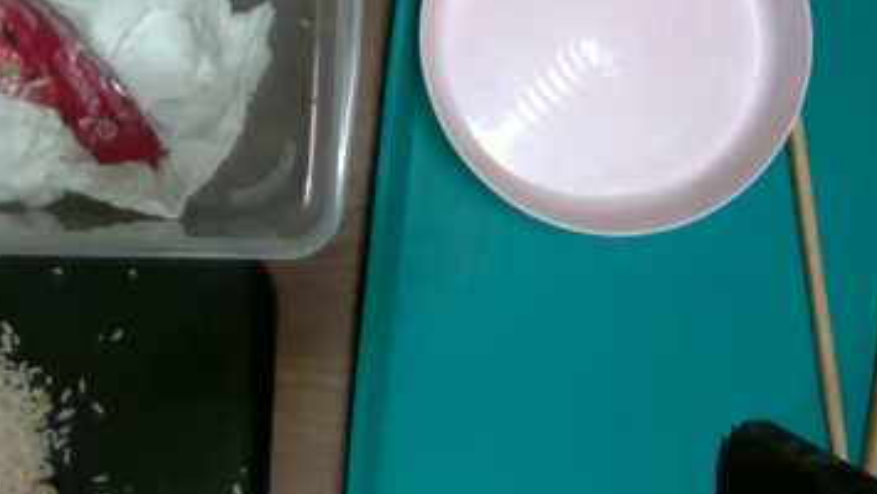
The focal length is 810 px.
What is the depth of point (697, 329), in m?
0.395
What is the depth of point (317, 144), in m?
0.387
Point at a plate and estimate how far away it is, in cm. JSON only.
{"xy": [618, 28], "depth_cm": 39.2}
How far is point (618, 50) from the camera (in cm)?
39.2
